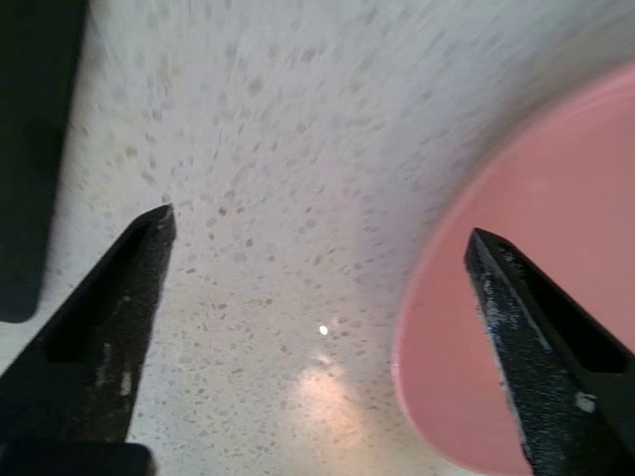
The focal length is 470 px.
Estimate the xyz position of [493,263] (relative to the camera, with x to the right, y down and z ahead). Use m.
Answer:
(0.042, 0.006, 0.116)

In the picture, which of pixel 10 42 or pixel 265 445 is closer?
pixel 10 42

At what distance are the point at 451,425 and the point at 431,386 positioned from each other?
1.05 inches

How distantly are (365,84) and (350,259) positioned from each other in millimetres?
70

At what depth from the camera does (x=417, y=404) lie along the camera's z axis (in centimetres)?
21.5

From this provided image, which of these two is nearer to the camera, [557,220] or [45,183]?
[45,183]

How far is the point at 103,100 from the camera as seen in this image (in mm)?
151

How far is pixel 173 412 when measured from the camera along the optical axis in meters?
0.21

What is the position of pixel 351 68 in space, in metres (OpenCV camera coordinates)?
(0.012, -0.060, 0.170)

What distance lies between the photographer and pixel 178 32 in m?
0.15

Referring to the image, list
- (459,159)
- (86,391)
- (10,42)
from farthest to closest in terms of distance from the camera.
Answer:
(459,159), (10,42), (86,391)

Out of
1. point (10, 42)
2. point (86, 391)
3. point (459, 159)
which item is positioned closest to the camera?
point (86, 391)

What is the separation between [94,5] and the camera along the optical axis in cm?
14.1

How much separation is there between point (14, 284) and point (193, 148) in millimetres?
83

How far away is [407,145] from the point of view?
0.19 m

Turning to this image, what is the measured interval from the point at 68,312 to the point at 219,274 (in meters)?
0.10

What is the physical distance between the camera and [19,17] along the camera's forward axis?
135 mm

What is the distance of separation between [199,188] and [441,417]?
0.15 meters

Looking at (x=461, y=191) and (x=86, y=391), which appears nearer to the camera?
(x=86, y=391)

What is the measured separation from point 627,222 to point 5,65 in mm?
250

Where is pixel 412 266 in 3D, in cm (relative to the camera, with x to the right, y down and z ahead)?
(4.1, 1.2, 20.8)

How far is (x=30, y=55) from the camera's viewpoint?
0.456 feet

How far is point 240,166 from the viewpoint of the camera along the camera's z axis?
0.566ft
